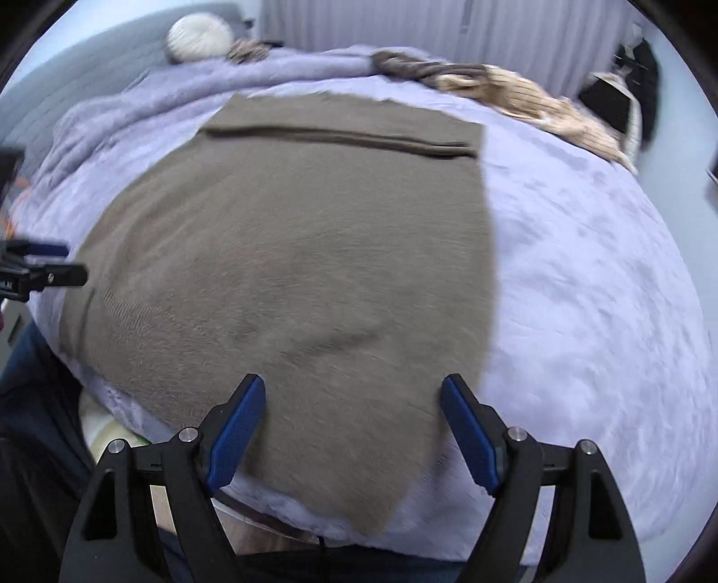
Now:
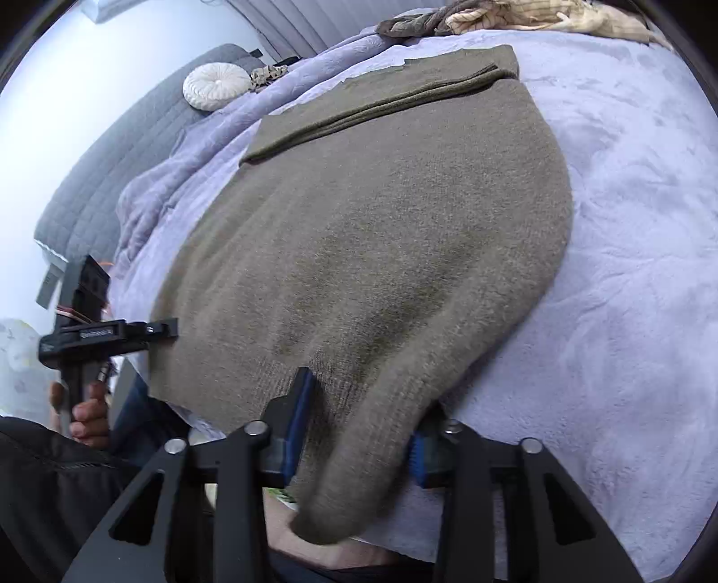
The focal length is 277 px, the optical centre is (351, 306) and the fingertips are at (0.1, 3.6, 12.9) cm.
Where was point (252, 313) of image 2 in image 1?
[206, 293]
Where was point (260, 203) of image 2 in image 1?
[215, 183]
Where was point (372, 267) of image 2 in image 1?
[334, 288]
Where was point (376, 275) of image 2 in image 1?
[337, 295]
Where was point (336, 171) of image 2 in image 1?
[301, 183]
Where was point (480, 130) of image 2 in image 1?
[436, 198]
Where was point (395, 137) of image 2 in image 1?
[361, 173]
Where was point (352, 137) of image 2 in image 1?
[321, 154]
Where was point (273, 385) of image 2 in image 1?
[225, 366]
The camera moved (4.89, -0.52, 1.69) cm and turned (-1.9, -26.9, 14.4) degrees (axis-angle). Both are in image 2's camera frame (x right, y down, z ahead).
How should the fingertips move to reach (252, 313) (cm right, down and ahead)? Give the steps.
In image 1: (206, 293)
Lens distortion: too large to triangulate
Depth by eye ≈ 16.2 cm
Right of the camera ≈ -6.1 cm
Down from the camera ≈ 0.5 cm
From the fingertips = (right, down, depth) - fingertips = (-6.1, 0.5, 16.2) - (0.1, 3.6, 12.9) = (-6.2, -3.1, 3.3) cm
Is that point where the fingertips would close? no
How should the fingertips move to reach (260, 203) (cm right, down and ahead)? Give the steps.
In image 1: (215, 183)
Lens distortion: too large to triangulate
Depth by eye ≈ 25.0 cm
Right of the camera ≈ -9.0 cm
Down from the camera ≈ -10.2 cm
From the fingertips = (right, down, depth) - fingertips = (-9.0, -10.2, 25.0) - (0.1, 3.6, 12.9) = (-9.1, -13.8, 12.1) cm
Is that point where the fingertips would close? no
